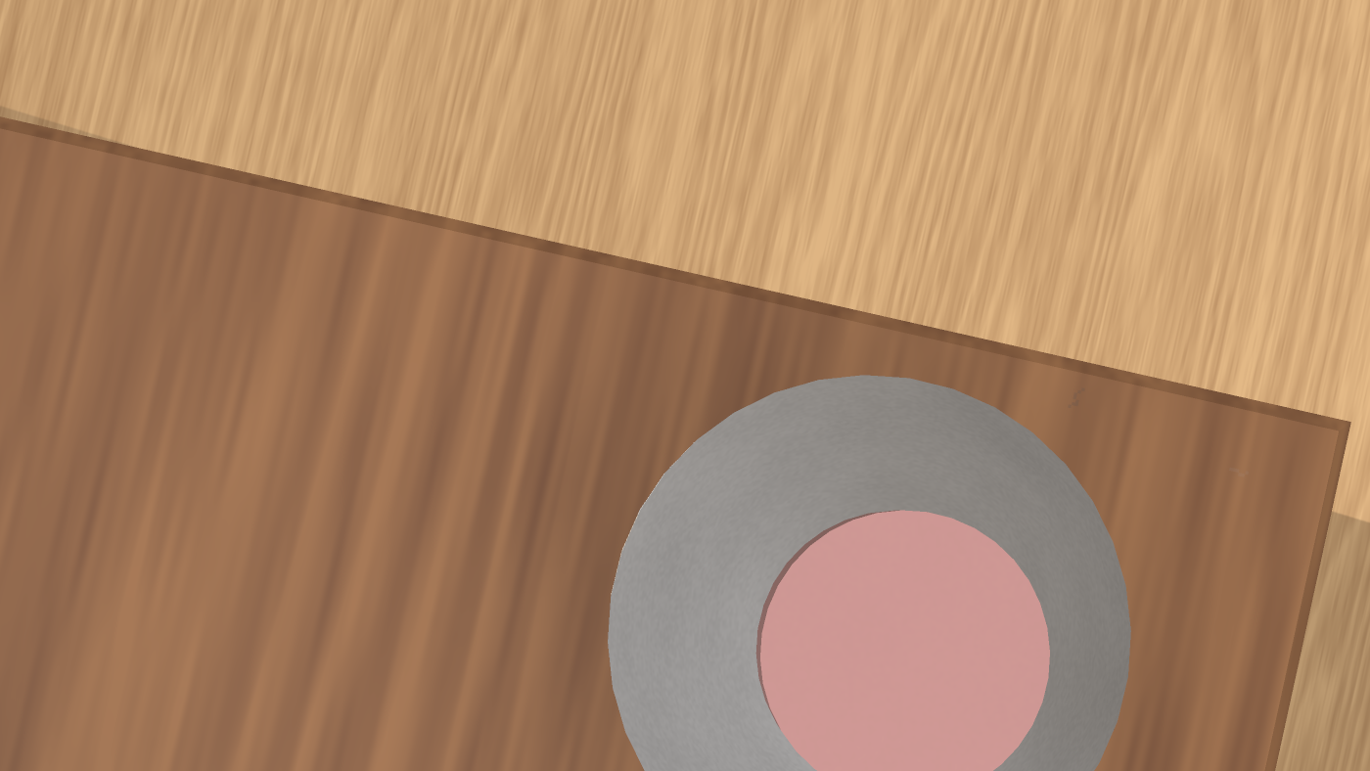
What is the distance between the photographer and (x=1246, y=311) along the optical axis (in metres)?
1.328

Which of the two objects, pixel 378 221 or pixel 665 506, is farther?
pixel 378 221

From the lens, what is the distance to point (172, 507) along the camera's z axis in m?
0.546

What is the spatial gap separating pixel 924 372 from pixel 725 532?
6.09 inches

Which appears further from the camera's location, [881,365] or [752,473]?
[881,365]

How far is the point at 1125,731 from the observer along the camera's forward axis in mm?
547

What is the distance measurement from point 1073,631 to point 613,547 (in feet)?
0.517

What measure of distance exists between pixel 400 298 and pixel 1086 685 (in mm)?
176

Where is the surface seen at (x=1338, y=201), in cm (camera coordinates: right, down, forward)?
(24.9, -7.0, 133.0)

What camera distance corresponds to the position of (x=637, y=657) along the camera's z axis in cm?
41.0

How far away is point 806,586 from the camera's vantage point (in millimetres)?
361

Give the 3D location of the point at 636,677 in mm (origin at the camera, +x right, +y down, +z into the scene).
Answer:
(-6, 34, 411)

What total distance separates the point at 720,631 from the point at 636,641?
21 millimetres

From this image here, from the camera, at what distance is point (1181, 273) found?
1328 millimetres

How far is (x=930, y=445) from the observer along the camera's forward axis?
40.3 cm

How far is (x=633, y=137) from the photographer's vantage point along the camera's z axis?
132.8 centimetres

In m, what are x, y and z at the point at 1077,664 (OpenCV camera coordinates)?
(0.045, 0.032, 0.401)

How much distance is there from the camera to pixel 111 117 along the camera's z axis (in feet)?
4.348

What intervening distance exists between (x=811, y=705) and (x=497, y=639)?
0.624 ft

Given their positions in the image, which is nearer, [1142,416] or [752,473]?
[752,473]

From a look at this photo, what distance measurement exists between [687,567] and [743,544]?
11 mm
